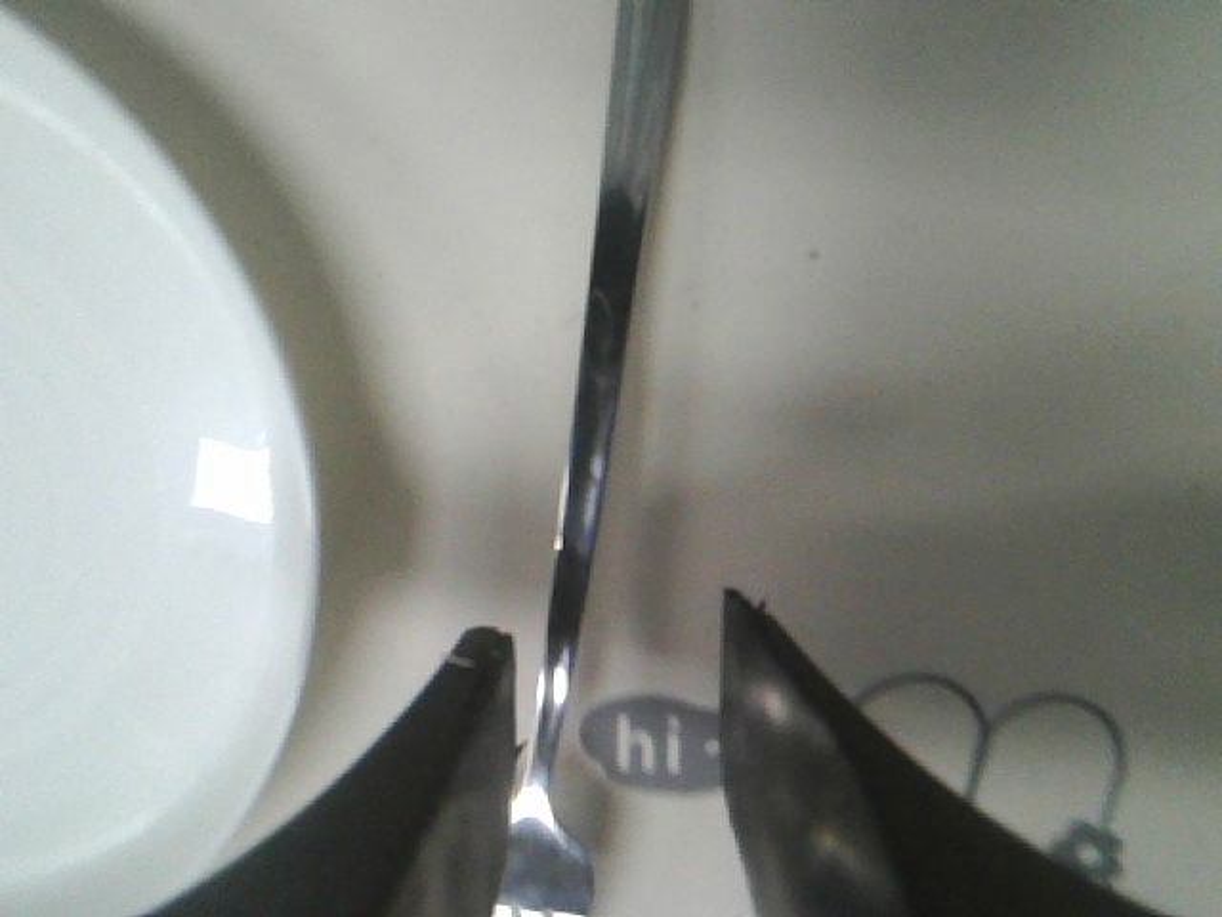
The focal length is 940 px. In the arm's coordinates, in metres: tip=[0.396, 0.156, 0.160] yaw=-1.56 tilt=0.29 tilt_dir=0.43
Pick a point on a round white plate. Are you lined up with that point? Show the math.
Round white plate: pixel (159, 505)
Where the gripper would land: (656, 604)
Offset right in the image ≈ -0.082 m
Offset up in the image ≈ 0.019 m
Image right, in the arm's axes = (cos(yaw), sin(yaw)) = (cos(-1.56), sin(-1.56)) = (0.011, -1.000)
Image up, in the arm's axes = (-sin(yaw), cos(yaw)) = (1.000, 0.011)
Move = offset right × image right + offset up × image up = -0.082 × (0.011, -1.000) + 0.019 × (1.000, 0.011) = (0.018, 0.082) m
Goal = tip + move = (0.396, 0.156) + (0.018, 0.082) = (0.414, 0.238) m
Length of the move = √(0.018² + 0.082²) = 0.084 m
Lined up (within 0.02 m)? 0.084 ≥ 0.02, so no
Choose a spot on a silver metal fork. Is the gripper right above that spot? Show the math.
Silver metal fork: pixel (548, 877)
Where the gripper would land: (656, 604)
Offset right in the image ≈ -0.019 m
Offset up in the image ≈ -0.046 m
Image right, in the arm's axes = (cos(yaw), sin(yaw)) = (cos(-1.56), sin(-1.56)) = (0.011, -1.000)
Image up, in the arm's axes = (-sin(yaw), cos(yaw)) = (1.000, 0.011)
Move = offset right × image right + offset up × image up = -0.019 × (0.011, -1.000) + (-0.046) × (1.000, 0.011) = (-0.046, 0.018) m
Goal = tip + move = (0.396, 0.156) + (-0.046, 0.018) = (0.350, 0.174) m
Length of the move = √((-0.046)² + 0.018²) = 0.049 m
Lined up (within 0.02 m)? 0.049 ≥ 0.02, so no
